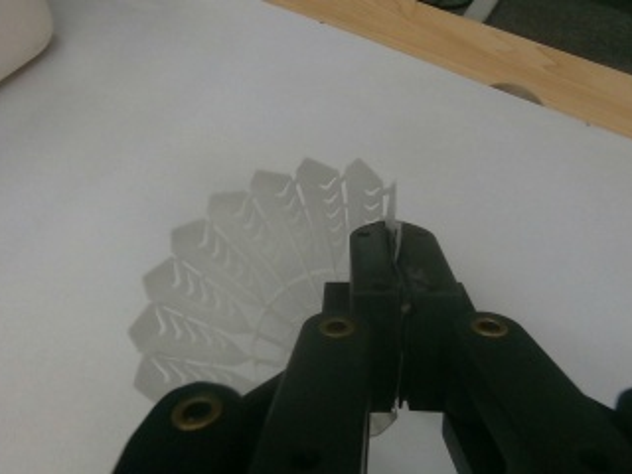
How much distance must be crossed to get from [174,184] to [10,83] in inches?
5.44

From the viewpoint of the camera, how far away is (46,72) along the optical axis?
29.3 cm

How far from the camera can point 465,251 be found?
0.23 meters

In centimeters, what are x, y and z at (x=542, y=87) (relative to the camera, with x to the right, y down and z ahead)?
(17.6, -11.6, 32.0)

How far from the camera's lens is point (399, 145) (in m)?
0.27

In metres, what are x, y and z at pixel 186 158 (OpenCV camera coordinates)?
(-0.076, -0.046, 0.259)

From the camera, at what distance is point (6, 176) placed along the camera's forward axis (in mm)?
252

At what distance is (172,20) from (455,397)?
0.34 meters

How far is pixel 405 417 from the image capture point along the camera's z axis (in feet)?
0.63

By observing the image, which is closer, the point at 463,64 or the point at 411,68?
the point at 411,68

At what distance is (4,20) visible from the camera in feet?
0.86

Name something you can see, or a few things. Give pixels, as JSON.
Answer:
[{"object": "shuttlecock", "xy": [253, 267]}]

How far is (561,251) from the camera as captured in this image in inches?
9.03

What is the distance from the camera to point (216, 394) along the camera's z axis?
0.06 metres

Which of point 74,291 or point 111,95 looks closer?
point 74,291

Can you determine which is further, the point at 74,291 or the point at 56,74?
the point at 56,74

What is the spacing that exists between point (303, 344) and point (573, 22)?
1.69 m

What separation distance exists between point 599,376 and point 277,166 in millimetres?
202
